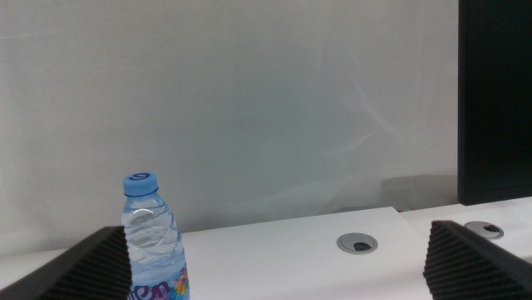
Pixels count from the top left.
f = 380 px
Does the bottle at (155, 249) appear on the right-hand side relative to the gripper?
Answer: No
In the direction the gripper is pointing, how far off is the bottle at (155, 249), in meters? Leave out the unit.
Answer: 0.195
